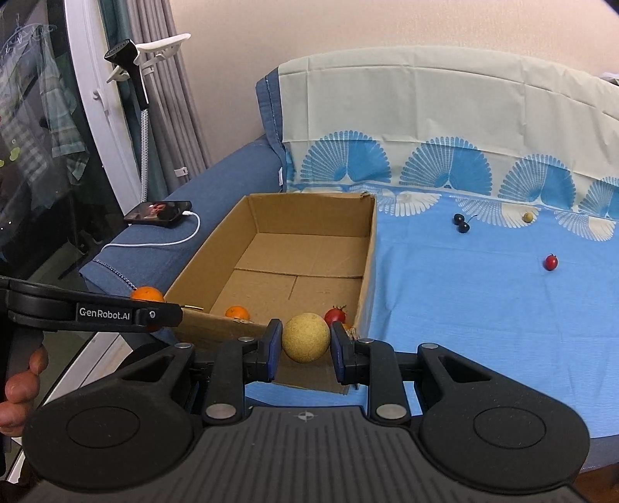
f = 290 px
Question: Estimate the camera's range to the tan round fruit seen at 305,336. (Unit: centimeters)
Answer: 12.9

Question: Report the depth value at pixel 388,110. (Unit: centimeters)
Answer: 70.1

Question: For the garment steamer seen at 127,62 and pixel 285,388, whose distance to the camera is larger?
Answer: garment steamer seen at 127,62

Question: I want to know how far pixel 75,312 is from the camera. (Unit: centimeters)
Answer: 10.7

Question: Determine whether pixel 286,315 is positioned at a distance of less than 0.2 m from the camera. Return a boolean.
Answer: False

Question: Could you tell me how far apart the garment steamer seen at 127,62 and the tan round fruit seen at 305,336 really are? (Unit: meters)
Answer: 0.982

